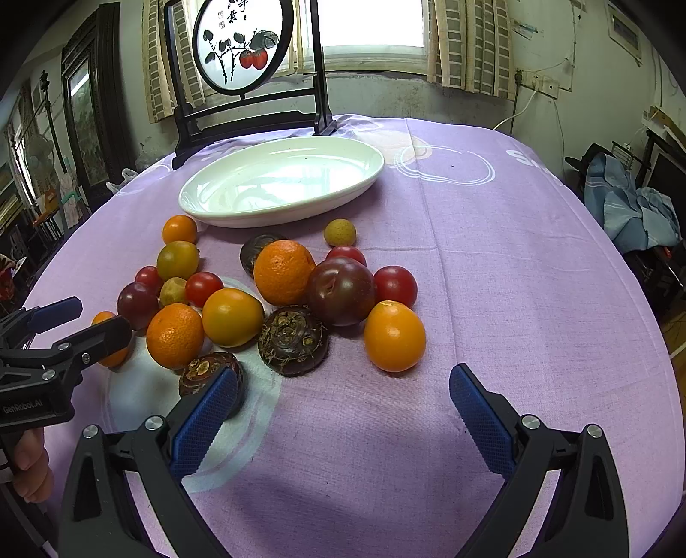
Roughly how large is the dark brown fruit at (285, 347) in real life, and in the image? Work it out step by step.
Actual size ≈ 3.9 cm
Edge pixels: (268, 365), (316, 318)
Apparent size = √((316 − 268)² + (365 − 318)²) = 67 px
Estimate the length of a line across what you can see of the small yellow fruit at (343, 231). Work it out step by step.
Actual size ≈ 2.7 cm
Edge pixels: (323, 233), (355, 231)
Apparent size = √((355 − 323)² + (233 − 231)²) = 32 px
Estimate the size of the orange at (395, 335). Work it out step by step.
Actual size ≈ 3.7 cm
Edge pixels: (395, 301), (395, 372)
Apparent size = 372 − 301 = 71 px
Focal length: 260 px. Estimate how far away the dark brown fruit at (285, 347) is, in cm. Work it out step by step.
Distance = focal length × actual size / apparent size = 260 × 3.9 / 67 = 15.1 cm
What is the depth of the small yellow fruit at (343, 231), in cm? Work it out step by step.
Distance = focal length × actual size / apparent size = 260 × 2.7 / 32 = 21.9 cm
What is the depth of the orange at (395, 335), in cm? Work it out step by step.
Distance = focal length × actual size / apparent size = 260 × 3.7 / 71 = 13.5 cm
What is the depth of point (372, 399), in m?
0.134
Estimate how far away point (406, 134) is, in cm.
40.8
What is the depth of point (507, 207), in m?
0.250
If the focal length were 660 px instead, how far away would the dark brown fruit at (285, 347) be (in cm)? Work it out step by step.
Distance = focal length × actual size / apparent size = 660 × 3.9 / 67 = 38.4 cm
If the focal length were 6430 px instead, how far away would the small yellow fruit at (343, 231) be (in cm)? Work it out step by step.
Distance = focal length × actual size / apparent size = 6430 × 2.7 / 32 = 542.5 cm
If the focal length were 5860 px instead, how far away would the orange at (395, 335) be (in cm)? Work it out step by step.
Distance = focal length × actual size / apparent size = 5860 × 3.7 / 71 = 305.4 cm
